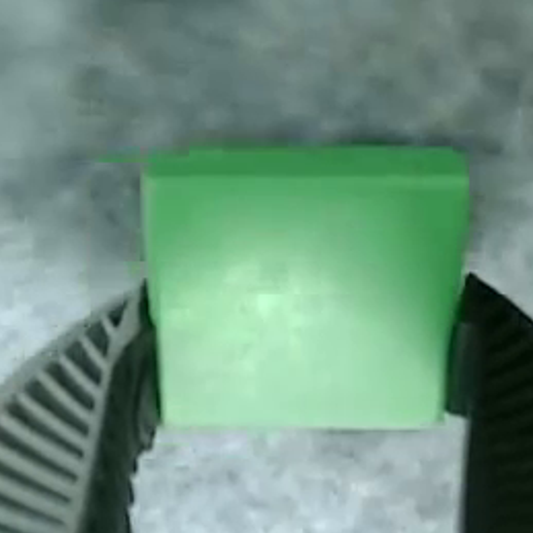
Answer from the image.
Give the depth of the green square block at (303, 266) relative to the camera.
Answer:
That's 0.112 m.
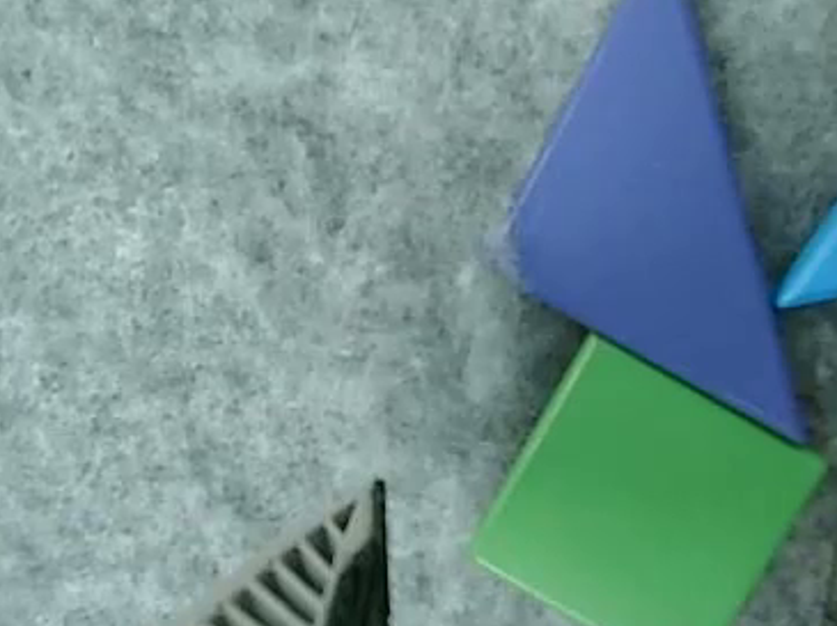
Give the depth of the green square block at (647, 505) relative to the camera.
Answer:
That's 0.134 m.
